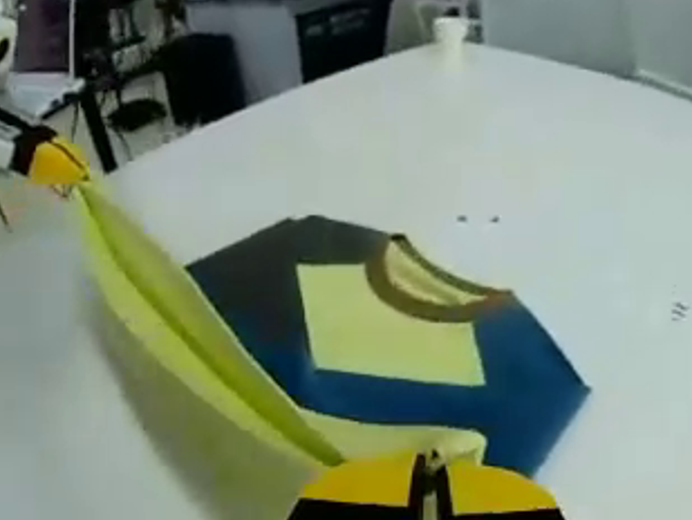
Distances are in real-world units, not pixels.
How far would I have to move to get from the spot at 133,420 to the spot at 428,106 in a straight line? 0.590 m
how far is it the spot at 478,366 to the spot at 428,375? 0.035 m
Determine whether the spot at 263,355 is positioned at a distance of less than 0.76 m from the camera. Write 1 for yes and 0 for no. 1
